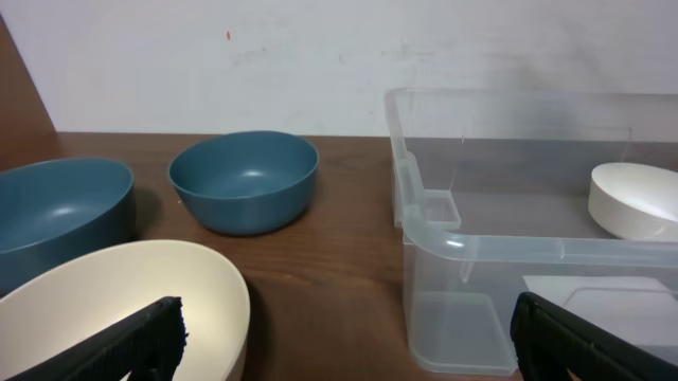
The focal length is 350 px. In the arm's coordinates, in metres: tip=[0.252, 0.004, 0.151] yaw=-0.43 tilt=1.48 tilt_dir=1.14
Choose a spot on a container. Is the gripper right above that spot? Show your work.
Container: at (500, 152)
Going straight down, the gripper lands: below the image
Error right in the image ≈ 0.193 m
Error up in the image ≈ 0.311 m
Image right, in the arm's axes = (cos(yaw), sin(yaw)) = (cos(-0.43), sin(-0.43)) = (0.909, -0.417)
Image up, in the arm's axes = (-sin(yaw), cos(yaw)) = (0.417, 0.909)
Move = error right * image right + error up * image up = 0.193 * (0.909, -0.417) + 0.311 * (0.417, 0.909) = (0.305, 0.202) m
New position = tip + move = (0.252, 0.004) + (0.305, 0.202) = (0.557, 0.206) m
Distance to move = sqrt(0.305^2 + 0.202^2) = 0.366 m
Lined up (within 0.02 m)? 0.366 >= 0.02, so no
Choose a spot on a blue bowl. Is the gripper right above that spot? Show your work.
Blue bowl: at (244, 174)
Going straight down, the gripper lands: below the image
Error right in the image ≈ -0.128 m
Error up in the image ≈ 0.348 m
Image right, in the arm's axes = (cos(yaw), sin(yaw)) = (cos(-0.43), sin(-0.43)) = (0.909, -0.417)
Image up, in the arm's axes = (-sin(yaw), cos(yaw)) = (0.417, 0.909)
Move = error right * image right + error up * image up = -0.128 * (0.909, -0.417) + 0.348 * (0.417, 0.909) = (0.029, 0.370) m
New position = tip + move = (0.252, 0.004) + (0.029, 0.370) = (0.281, 0.374) m
Distance to move = sqrt(0.029^2 + 0.370^2) = 0.371 m
Lined up (within 0.02 m)? 0.371 >= 0.02, so no
